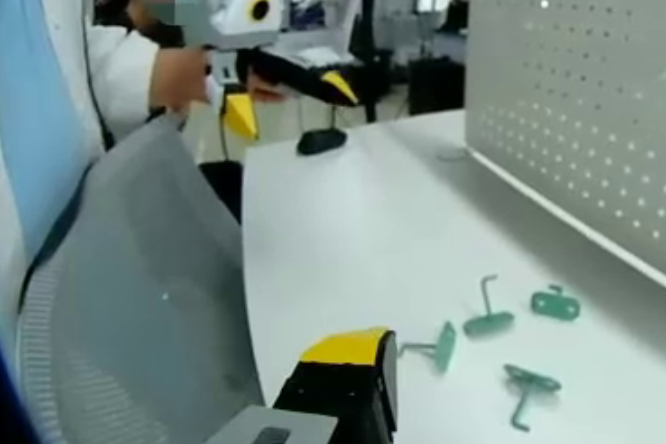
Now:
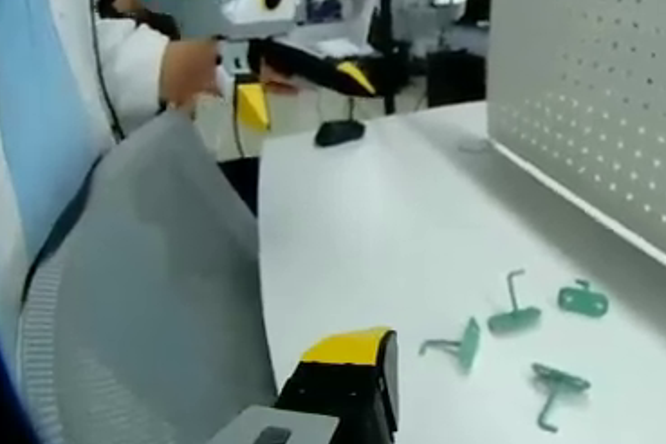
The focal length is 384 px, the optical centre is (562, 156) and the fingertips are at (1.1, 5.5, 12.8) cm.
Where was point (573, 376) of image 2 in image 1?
[544, 377]
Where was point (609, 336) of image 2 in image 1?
[580, 339]
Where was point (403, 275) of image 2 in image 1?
[382, 281]
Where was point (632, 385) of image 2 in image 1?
[603, 387]
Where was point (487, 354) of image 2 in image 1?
[462, 356]
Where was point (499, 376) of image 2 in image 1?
[473, 377]
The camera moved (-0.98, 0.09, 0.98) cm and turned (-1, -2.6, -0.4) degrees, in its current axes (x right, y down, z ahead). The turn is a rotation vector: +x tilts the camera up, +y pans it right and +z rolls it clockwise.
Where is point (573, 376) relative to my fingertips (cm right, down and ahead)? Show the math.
In image 1: (544, 377)
Lens distortion: too large to triangulate
Depth by eye ≈ 23.5 cm
Right of the camera ≈ 0.7 cm
Down from the camera ≈ 15.3 cm
From the fingertips = (right, down, depth) - fingertips = (0.7, 15.3, 23.5) - (1.1, 5.5, 12.8) = (-0.4, 9.8, 10.7) cm
Between the fingers? no
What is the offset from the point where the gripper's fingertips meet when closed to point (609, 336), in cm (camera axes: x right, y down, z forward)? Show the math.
In image 1: (580, 339)
Lens distortion: too large to triangulate
Depth by eye ≈ 28.9 cm
Right of the camera ≈ 3.8 cm
Down from the camera ≈ 14.8 cm
From the fingertips = (right, down, depth) - fingertips = (3.8, 14.8, 28.9) - (1.1, 5.5, 12.8) = (2.7, 9.3, 16.1) cm
Between the fingers? no
